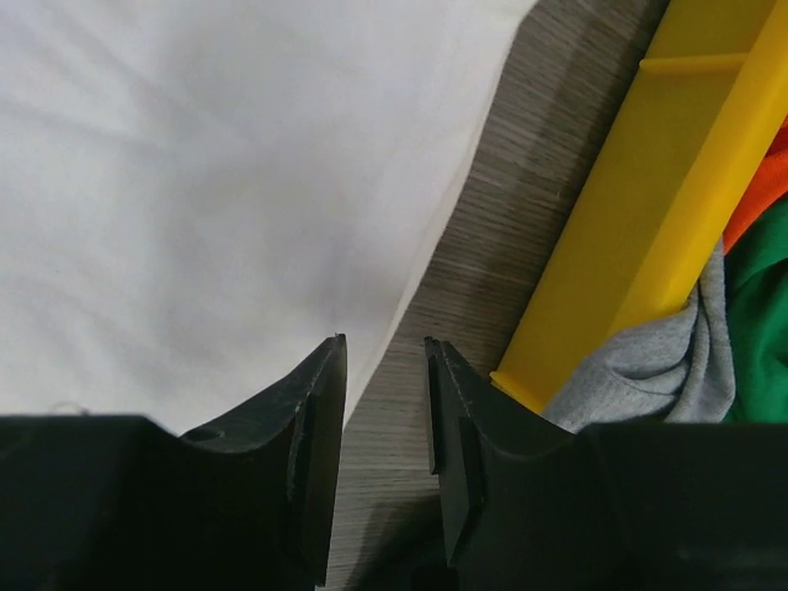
Under 6 inches from my fingertips to the white cloth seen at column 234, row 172? -> yes
Under 3 inches from my fingertips to the yellow bin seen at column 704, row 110? -> no
